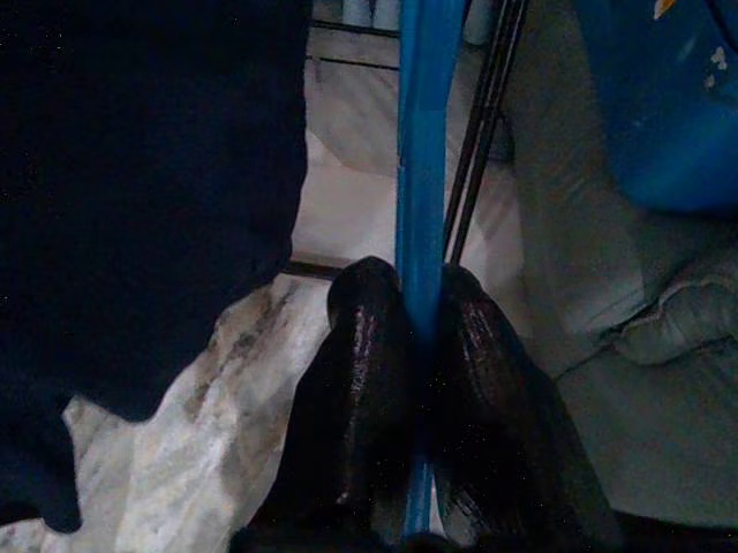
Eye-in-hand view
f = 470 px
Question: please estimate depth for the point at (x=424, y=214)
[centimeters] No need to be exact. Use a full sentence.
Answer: Relative to the camera, the point at (x=424, y=214) sits at a depth of 7 cm.

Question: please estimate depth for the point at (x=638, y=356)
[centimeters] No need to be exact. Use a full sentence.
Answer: Relative to the camera, the point at (x=638, y=356) sits at a depth of 49 cm.

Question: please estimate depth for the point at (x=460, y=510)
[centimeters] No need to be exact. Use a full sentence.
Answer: Relative to the camera, the point at (x=460, y=510) sits at a depth of 6 cm.

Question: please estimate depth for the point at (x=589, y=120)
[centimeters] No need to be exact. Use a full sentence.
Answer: Relative to the camera, the point at (x=589, y=120) sits at a depth of 54 cm.

